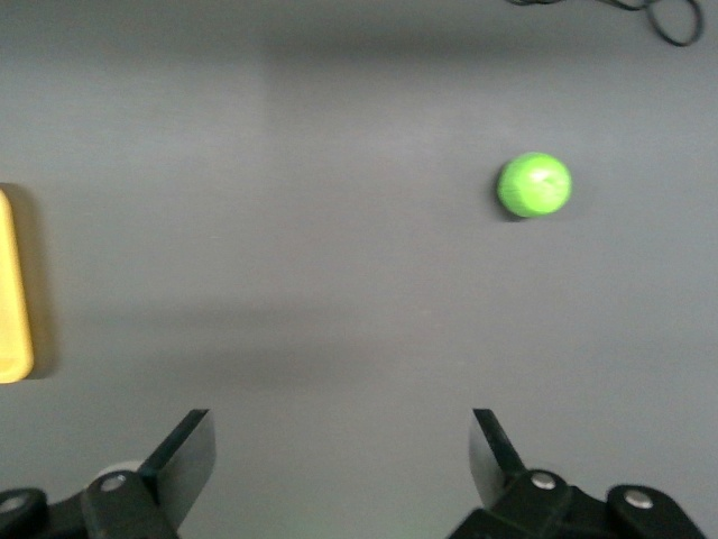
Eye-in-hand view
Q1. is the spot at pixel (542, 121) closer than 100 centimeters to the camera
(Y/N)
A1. Y

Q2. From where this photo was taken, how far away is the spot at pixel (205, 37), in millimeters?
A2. 510

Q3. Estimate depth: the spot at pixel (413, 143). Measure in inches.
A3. 21

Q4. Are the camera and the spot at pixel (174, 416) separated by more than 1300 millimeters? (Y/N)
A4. N

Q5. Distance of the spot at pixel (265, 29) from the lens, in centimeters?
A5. 51

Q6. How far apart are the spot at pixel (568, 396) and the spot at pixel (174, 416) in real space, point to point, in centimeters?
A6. 55

